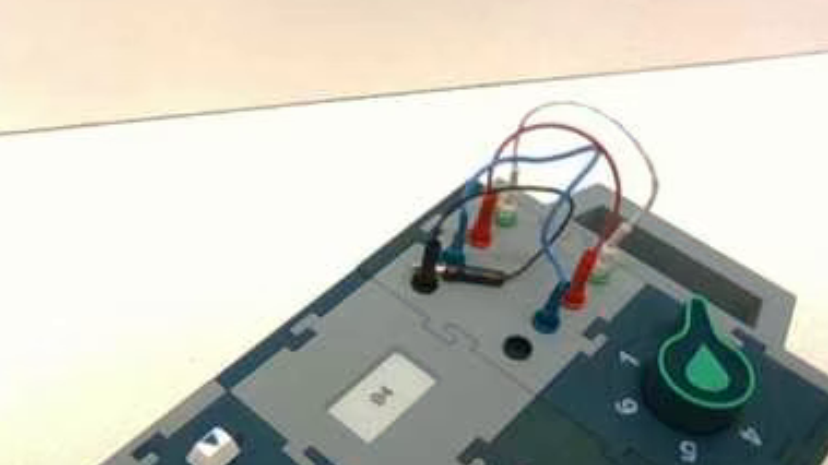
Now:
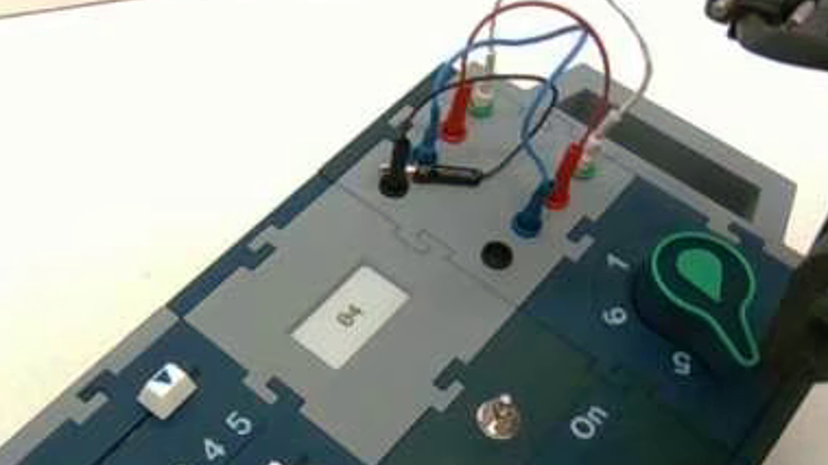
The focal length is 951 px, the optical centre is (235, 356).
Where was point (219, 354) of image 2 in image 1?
[262, 424]
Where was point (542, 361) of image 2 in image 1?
[559, 443]
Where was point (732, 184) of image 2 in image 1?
[736, 294]
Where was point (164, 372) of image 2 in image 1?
[212, 435]
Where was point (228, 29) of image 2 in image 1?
[275, 145]
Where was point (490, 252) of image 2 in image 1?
[511, 344]
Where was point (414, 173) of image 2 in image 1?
[443, 272]
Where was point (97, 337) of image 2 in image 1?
[150, 410]
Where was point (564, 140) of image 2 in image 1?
[580, 248]
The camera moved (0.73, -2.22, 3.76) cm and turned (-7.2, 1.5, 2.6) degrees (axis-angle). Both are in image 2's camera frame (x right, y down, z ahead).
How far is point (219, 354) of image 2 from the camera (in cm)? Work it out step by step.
Match in image 1: (262, 424)
Lens distortion: small
Without the rotation = (262, 424) rotated by (7.2, -1.5, -2.6) degrees = (237, 304)
Shift in y = 304 - 354 = -50 px
Pixels from centre = 304 - 356 = -52 px
Depth = (focal length * move down - pixels from centre * move ahead) / shift = (951 * (-2.22) - (-52) * 3.76) / (-50) = (-2111.22 - (-195.52)) / (-50) = -1915.7 / (-50) = 38.3 cm
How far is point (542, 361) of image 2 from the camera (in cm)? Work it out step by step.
Match in image 1: (559, 443)
Lens distortion: small
Without the rotation = (559, 443) rotated by (7.2, -1.5, -2.6) degrees = (531, 309)
Shift in y = 309 - 361 = -52 px
Pixels from centre = 309 - 356 = -47 px
Depth = (focal length * move down - pixels from centre * move ahead) / shift = (951 * (-2.22) - (-47) * 3.76) / (-52) = (-2111.22 - (-176.72)) / (-52) = -1934.5 / (-52) = 37.2 cm
